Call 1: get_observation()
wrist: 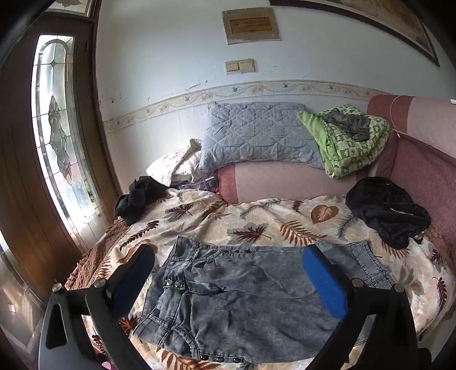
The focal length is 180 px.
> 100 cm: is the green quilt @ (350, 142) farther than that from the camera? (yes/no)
No.
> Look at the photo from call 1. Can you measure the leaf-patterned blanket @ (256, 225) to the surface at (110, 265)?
57.2 cm.
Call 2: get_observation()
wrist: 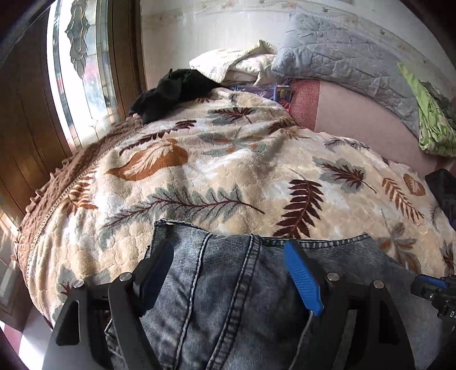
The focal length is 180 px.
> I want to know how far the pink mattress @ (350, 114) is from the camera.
43.2 cm.
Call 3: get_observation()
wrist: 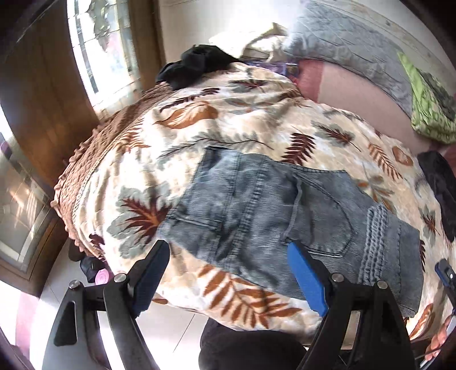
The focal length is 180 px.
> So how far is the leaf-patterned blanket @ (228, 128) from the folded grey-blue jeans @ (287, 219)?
26.5 cm.
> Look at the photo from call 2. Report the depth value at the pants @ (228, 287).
12.2 cm.
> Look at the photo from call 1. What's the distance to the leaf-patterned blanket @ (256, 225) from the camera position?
65.0 cm.
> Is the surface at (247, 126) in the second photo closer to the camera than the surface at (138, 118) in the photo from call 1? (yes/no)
Yes.
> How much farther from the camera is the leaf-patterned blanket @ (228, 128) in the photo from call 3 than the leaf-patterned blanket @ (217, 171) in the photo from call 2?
10.3 cm.
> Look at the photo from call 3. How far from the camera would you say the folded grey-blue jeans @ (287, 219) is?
19.8 cm.
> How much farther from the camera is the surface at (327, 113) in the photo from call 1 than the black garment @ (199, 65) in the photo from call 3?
24.7 cm.
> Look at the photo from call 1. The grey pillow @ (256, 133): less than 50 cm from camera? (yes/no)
No.
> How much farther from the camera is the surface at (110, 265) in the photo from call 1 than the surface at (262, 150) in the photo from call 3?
15.8 cm.
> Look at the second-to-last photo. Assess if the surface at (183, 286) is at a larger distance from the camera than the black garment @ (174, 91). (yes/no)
No.
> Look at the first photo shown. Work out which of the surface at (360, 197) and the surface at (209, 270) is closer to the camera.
The surface at (209, 270).
